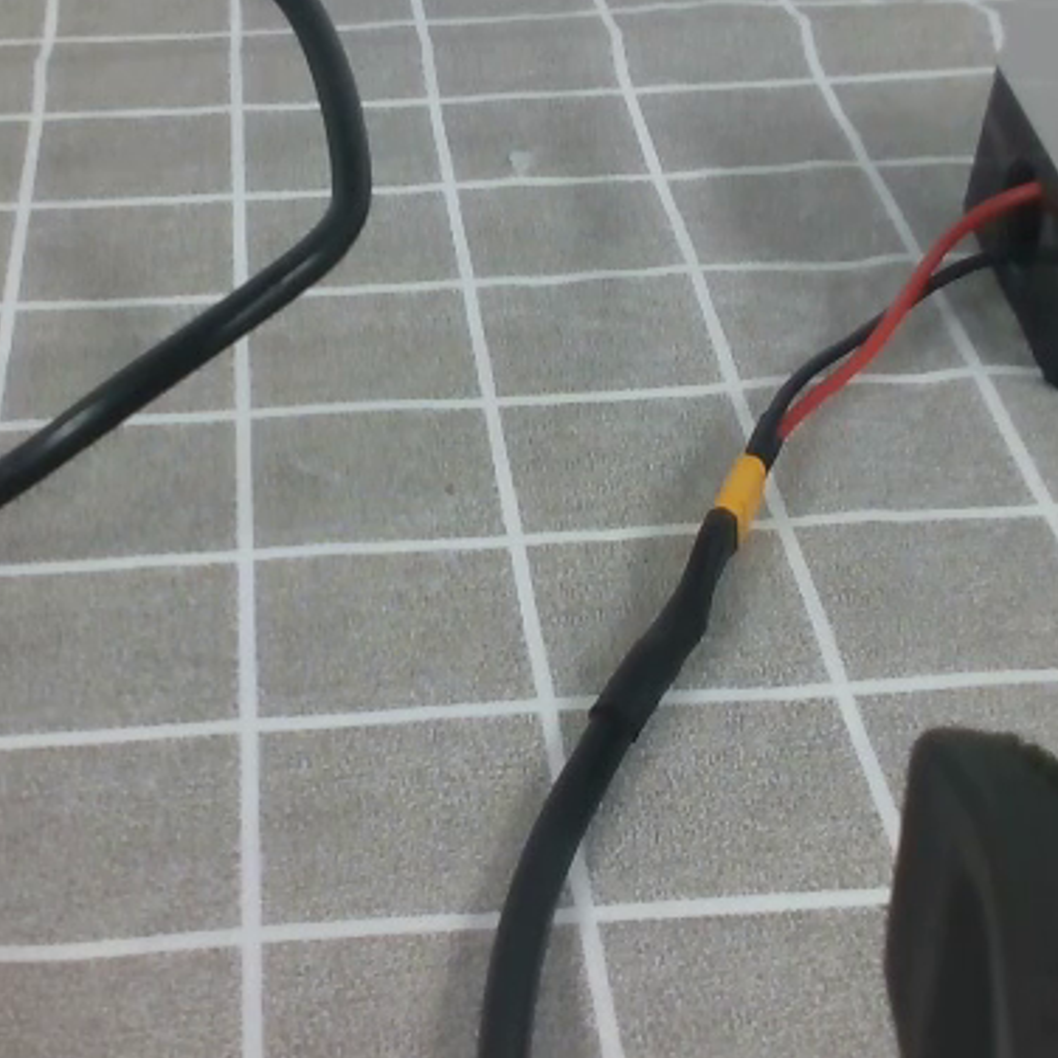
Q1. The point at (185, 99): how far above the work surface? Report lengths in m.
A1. It's 0.000 meters up.

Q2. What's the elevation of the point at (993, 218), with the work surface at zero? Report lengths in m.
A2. Its height is 0.016 meters.

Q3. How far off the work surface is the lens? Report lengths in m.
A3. It's 0.217 meters up.

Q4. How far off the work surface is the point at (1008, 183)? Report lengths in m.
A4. It's 0.023 meters up.

